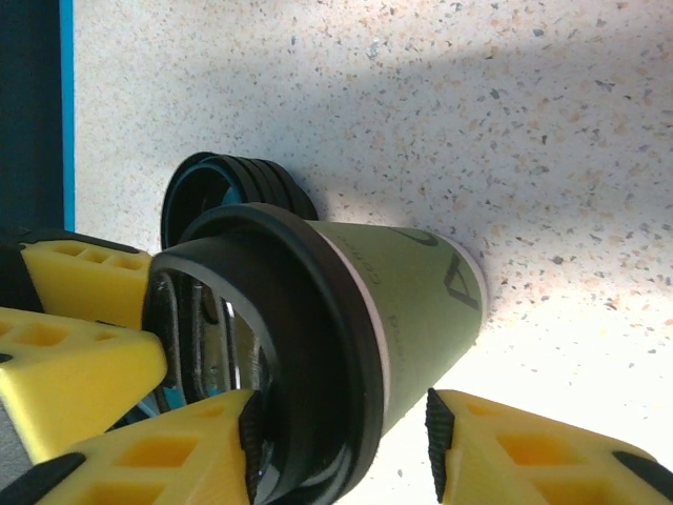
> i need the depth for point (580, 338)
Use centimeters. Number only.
15.8
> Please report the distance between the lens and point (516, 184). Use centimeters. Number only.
17.1
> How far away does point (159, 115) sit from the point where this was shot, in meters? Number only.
0.364
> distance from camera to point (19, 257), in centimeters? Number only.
14.4
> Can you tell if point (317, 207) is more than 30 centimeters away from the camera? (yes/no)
no
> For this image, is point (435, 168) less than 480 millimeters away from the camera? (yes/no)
yes
